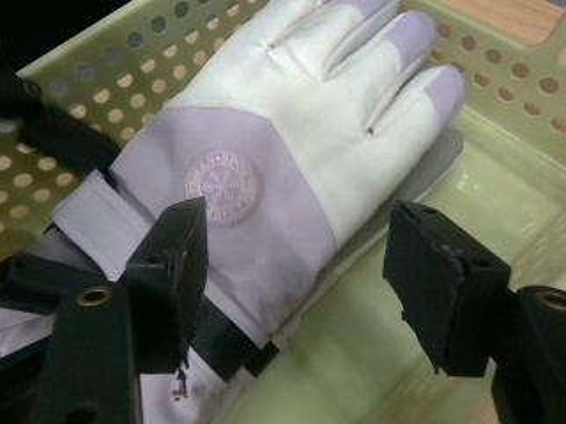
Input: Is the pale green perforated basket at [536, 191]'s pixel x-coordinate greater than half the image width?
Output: yes
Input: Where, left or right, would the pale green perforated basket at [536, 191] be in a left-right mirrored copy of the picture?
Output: left
